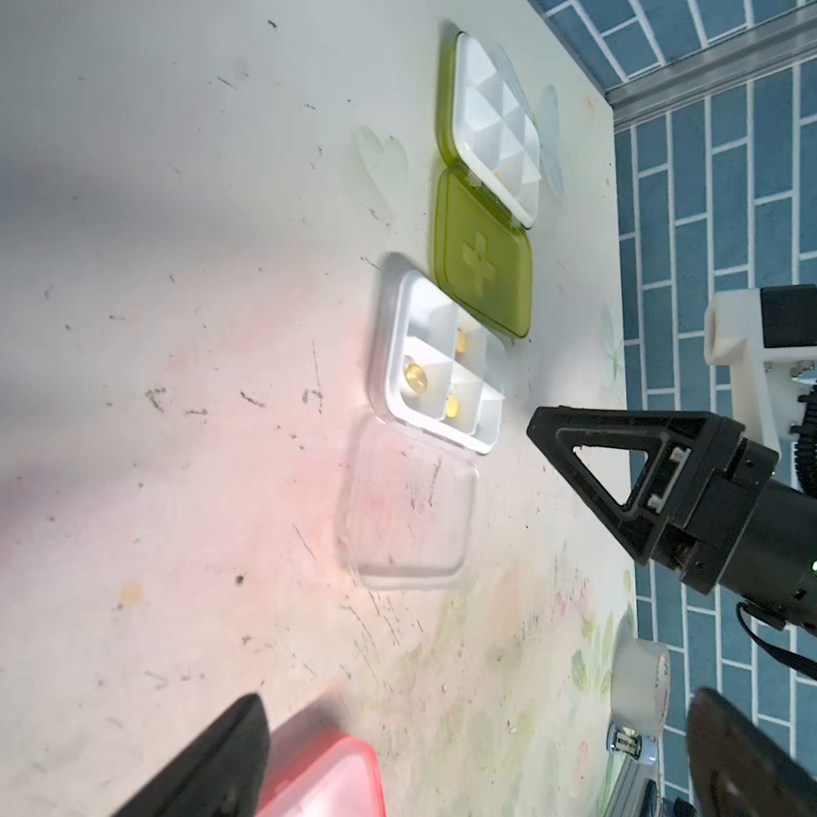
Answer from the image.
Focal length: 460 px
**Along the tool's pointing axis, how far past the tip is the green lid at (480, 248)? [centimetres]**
22.7 cm

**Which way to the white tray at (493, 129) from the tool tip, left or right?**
Right

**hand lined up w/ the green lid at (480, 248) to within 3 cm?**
Nope

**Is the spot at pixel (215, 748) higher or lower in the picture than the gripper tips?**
Lower

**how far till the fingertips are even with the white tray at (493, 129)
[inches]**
9.7 in

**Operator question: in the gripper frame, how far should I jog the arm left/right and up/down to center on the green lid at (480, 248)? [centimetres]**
Right: 0.2 cm; up: 5.9 cm

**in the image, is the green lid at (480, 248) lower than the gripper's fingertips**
Nope

